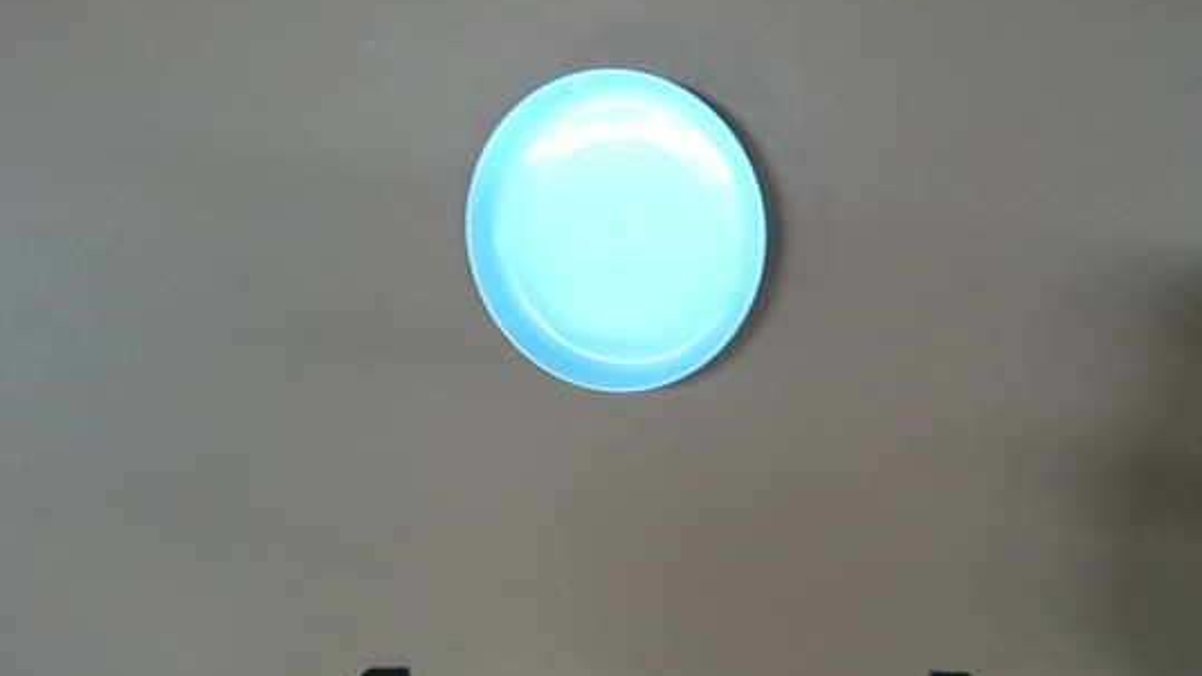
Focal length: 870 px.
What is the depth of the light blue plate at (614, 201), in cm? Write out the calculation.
True span ≈ 18.5 cm
Edge pixels: (616, 70), (616, 391)
Span in the image = 391 - 70 = 321 px
Depth = focal length * true span / span in the image = 870 * 18.5 / 321 = 50.1 cm
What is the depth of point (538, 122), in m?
0.507
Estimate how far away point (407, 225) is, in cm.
55.9
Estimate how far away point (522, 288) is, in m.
0.539
